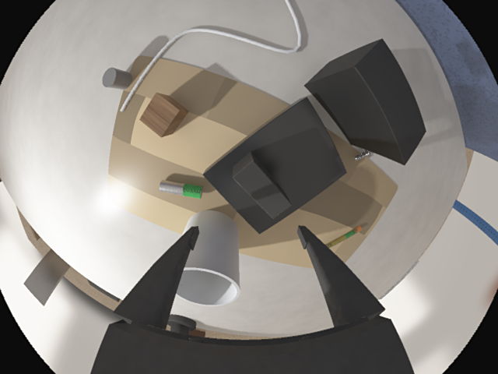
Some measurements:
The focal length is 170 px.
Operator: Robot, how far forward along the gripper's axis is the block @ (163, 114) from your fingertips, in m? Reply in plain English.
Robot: To be level with the block @ (163, 114), the gripper must still advance 0.043m.
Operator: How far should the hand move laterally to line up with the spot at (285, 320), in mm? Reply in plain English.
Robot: With respect to the gripper tips, the lateral displacement of the spot at (285, 320) is 110mm to the right.
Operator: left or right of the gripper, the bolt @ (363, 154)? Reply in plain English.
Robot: For alignment with the bolt @ (363, 154), the direction of travel is right.
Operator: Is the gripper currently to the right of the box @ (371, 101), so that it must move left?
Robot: no
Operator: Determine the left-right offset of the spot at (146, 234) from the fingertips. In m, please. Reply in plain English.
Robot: The left/right gap between the gripper fingers and the spot at (146, 234) measures 0.154m to the left.
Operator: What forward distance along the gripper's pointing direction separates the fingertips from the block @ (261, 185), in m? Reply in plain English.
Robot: In the gripper's forward direction, the gap from the tips to the block @ (261, 185) measures 0.025m.
